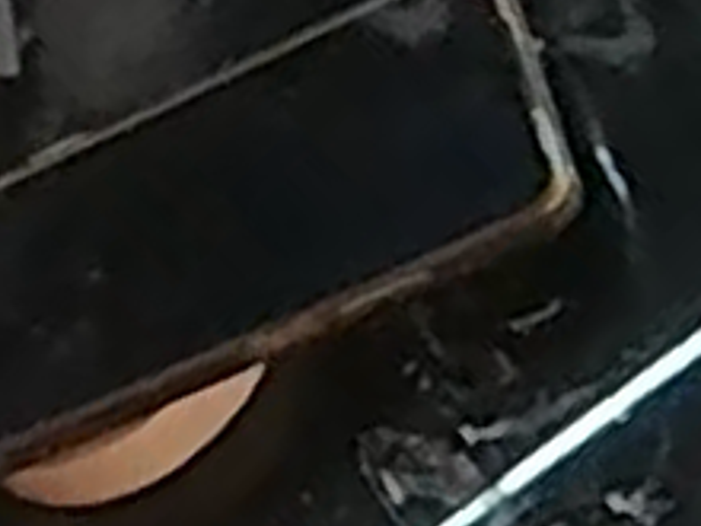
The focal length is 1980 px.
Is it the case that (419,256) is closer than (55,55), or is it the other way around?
(419,256)

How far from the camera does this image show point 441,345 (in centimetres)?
43.1

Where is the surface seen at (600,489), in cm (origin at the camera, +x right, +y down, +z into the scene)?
(5.0, 4.5, 39.8)

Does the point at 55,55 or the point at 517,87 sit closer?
the point at 517,87

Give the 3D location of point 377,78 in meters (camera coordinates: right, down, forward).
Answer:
(0.006, -0.041, 0.443)

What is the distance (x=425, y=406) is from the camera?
427mm

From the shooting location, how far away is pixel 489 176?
16.40 inches

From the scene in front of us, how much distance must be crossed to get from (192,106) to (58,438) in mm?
87

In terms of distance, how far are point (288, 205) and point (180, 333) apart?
37mm

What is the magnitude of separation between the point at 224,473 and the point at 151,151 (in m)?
0.078

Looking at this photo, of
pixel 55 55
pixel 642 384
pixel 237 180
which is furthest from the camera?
pixel 55 55

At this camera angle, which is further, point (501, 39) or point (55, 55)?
point (55, 55)

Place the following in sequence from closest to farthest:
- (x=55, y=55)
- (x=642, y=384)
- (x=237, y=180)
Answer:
1. (x=642, y=384)
2. (x=237, y=180)
3. (x=55, y=55)

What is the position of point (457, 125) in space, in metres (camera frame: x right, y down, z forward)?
(0.023, -0.029, 0.426)

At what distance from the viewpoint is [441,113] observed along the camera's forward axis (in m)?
0.430

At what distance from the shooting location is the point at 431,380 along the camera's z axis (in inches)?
16.90

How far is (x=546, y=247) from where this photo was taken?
42.8 cm

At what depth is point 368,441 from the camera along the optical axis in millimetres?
431

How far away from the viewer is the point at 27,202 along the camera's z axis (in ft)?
1.561

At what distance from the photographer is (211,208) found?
1.463 feet

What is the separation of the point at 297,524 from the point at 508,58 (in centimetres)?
11.1

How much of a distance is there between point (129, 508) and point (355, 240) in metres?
0.087

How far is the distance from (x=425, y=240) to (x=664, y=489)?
0.232 ft
